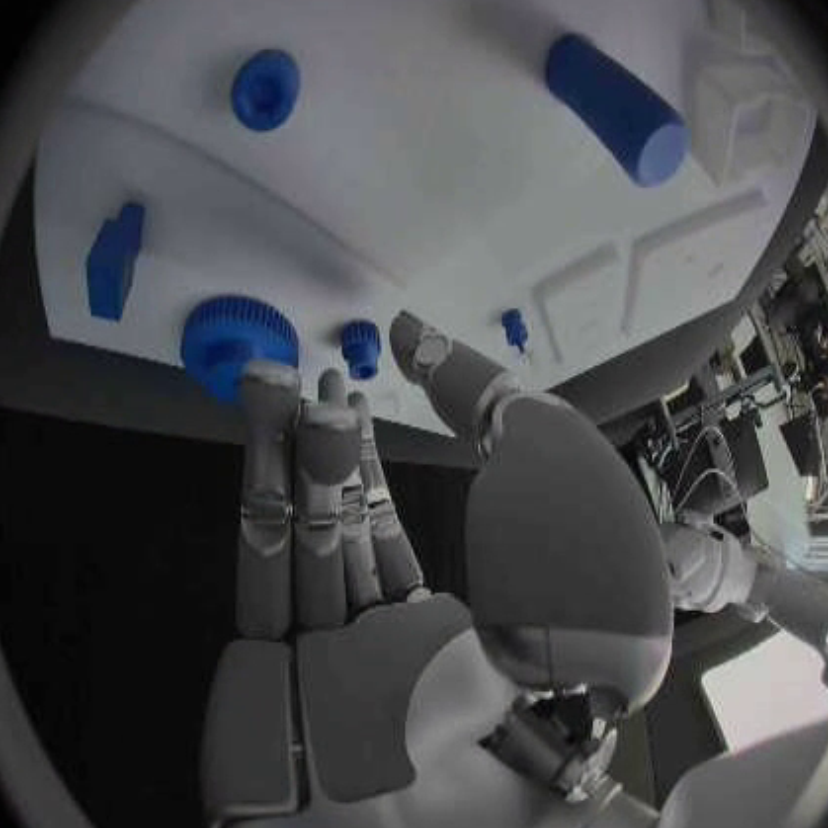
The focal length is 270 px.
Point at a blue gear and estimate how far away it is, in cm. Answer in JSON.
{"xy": [240, 336], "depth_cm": 9.9}
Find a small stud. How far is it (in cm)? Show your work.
Position in the image: (360, 344)
Endpoints: (342, 350), (380, 350)
Size in pixels = 380 - 342 = 38 px
Real size ~ 1.9 cm
Depth = focal length * real size / size in pixels = 270 * 1.9 / 38 = 13.5 cm
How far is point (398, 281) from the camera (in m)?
0.106
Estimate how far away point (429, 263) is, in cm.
10.2
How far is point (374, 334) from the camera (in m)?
0.131
